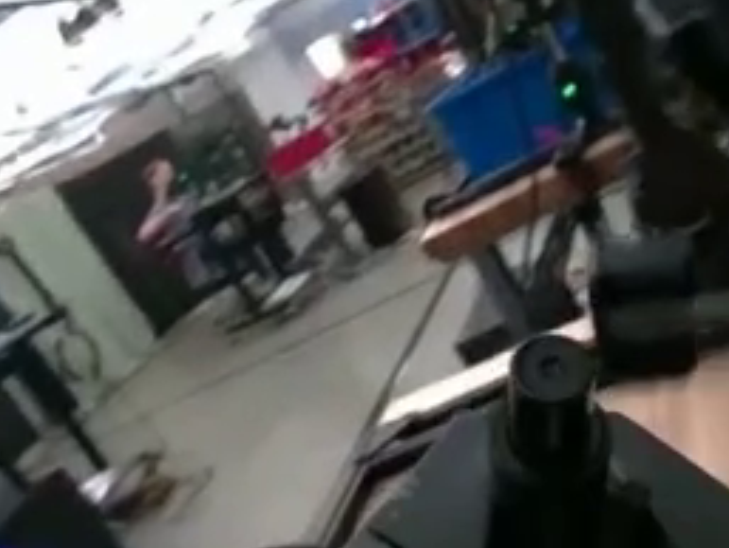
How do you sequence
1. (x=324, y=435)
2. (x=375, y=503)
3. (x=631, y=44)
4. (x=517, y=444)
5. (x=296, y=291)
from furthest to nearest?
(x=296, y=291), (x=324, y=435), (x=375, y=503), (x=631, y=44), (x=517, y=444)

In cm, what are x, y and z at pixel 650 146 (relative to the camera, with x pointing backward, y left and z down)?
(-66.8, -21.4, -9.5)

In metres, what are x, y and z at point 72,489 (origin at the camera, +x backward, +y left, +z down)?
(-3.709, 1.124, 0.844)

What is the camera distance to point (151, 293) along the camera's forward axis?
574.4cm

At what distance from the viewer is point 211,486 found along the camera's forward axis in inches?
160.80

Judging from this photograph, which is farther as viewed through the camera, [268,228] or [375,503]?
[268,228]

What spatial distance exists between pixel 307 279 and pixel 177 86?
1408 millimetres

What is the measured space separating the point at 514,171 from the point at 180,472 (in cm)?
302.4

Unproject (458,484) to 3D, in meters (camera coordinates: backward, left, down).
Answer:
(-0.083, -0.009, 0.019)

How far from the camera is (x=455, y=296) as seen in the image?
4.490 m

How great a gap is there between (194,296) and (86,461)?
144.8cm

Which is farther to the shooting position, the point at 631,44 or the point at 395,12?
the point at 395,12

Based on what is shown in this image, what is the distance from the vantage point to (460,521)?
74mm

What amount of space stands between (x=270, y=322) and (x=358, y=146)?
50.05 inches

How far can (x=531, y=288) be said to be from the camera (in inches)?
79.27

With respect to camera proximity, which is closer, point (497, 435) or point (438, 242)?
point (497, 435)

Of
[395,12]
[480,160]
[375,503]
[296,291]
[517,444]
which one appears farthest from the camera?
[296,291]

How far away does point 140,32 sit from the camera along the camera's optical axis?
17.730 ft

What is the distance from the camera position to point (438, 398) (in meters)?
0.925

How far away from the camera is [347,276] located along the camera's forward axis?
6021mm

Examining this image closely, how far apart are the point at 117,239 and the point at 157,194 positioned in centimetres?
35.5

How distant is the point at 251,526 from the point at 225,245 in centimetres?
261.0

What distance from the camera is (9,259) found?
15.418ft
